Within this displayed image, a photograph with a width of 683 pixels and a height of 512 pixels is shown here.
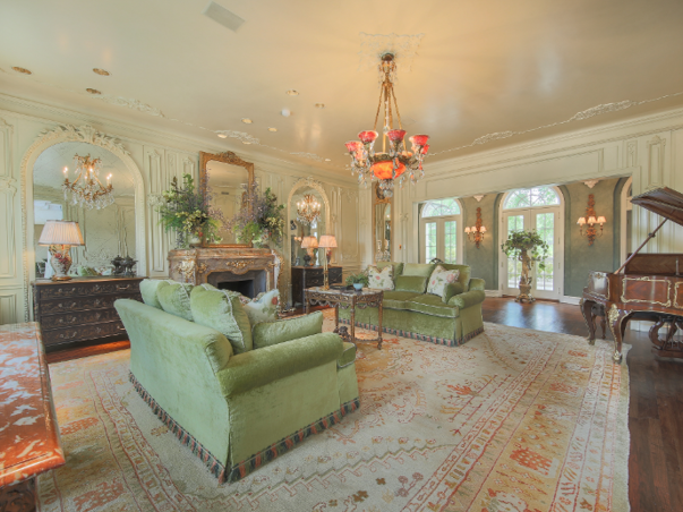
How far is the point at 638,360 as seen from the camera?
10.8 feet

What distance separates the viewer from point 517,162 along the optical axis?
18.1 ft

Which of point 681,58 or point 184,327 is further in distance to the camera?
point 681,58

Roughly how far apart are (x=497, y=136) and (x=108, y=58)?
16.4 feet

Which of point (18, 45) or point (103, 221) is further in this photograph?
point (103, 221)

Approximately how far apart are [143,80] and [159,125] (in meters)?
1.27

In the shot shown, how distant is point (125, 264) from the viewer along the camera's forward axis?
433 cm

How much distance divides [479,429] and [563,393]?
101 centimetres

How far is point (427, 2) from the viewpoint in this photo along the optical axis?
7.69ft

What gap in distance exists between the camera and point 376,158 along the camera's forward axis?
3.06m

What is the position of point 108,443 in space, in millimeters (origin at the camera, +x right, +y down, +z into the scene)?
(-1413, 1139, 2009)

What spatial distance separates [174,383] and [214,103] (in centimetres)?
335

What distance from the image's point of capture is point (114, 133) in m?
4.46

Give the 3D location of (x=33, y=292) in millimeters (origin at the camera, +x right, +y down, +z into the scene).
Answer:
(-3495, 420, 3800)

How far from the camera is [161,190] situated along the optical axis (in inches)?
190

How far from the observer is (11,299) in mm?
3746

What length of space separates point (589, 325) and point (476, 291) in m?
1.31

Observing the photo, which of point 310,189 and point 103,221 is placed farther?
point 310,189

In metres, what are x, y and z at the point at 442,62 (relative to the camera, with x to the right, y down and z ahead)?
(0.96, -1.83, 3.11)

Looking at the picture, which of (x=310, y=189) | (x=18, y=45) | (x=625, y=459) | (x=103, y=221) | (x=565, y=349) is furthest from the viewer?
(x=310, y=189)

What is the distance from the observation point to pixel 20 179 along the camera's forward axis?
151 inches

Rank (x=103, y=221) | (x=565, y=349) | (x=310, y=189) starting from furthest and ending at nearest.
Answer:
(x=310, y=189) > (x=103, y=221) > (x=565, y=349)

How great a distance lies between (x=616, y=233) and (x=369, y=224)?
5158 mm
